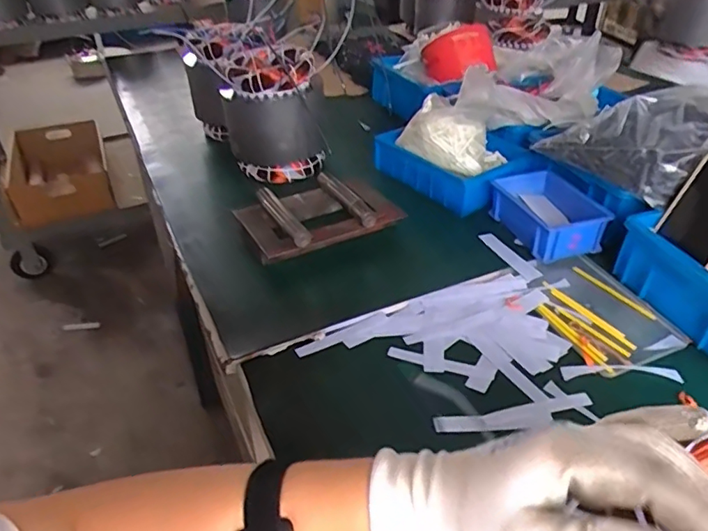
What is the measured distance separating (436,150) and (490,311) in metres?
0.291

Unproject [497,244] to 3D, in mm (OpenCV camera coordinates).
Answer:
(191, -27, 727)

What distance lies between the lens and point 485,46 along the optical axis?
39.70 inches

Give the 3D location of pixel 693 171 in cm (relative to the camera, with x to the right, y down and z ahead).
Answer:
(39.0, -10.9, 62.8)

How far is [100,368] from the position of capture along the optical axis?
1643 mm

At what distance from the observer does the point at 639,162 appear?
0.648 m

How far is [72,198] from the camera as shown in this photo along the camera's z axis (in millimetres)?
1793

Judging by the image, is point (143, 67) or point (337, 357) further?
point (143, 67)

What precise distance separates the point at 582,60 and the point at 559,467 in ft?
2.940

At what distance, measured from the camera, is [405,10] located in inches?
68.82

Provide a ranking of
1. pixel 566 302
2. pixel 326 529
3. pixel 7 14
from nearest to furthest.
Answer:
1. pixel 326 529
2. pixel 566 302
3. pixel 7 14

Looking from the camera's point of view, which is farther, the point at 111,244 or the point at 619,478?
the point at 111,244

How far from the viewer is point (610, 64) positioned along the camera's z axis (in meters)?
0.970

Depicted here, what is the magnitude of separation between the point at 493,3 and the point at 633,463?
1320mm

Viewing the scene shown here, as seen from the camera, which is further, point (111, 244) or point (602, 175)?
point (111, 244)

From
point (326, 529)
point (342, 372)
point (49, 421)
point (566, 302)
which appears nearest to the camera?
point (326, 529)

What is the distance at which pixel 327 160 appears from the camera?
3.031 ft

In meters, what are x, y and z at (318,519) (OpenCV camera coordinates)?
(-0.019, 0.136, 0.292)

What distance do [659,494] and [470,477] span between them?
7.9cm

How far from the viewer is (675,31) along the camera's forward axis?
4.111 feet

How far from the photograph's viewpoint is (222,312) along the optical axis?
647 millimetres

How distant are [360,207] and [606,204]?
310mm

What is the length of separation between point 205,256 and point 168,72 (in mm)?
1041
